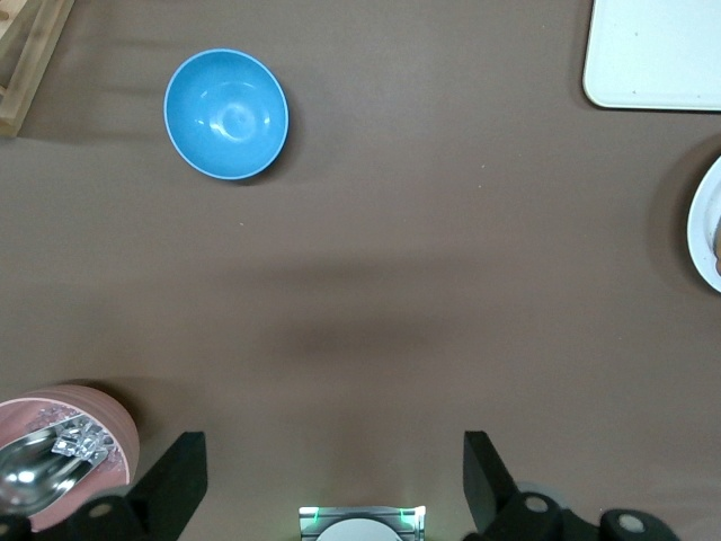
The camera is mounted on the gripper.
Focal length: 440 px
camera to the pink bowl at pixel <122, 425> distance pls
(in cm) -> about 55 cm
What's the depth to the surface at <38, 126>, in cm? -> about 52 cm
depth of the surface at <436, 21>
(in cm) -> about 49 cm
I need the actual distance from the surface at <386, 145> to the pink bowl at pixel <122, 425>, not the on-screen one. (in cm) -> about 49 cm
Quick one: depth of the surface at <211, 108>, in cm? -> about 50 cm
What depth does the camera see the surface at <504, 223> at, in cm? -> about 55 cm
